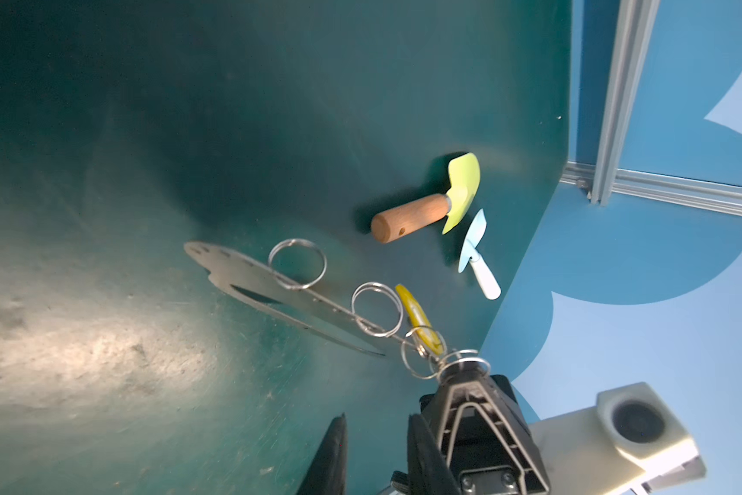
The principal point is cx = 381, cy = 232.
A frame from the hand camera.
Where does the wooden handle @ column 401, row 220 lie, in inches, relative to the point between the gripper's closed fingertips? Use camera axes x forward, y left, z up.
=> (5.2, -0.8, 3.2)
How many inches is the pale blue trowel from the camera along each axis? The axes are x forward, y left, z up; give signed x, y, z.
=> (16.4, -6.0, -0.7)
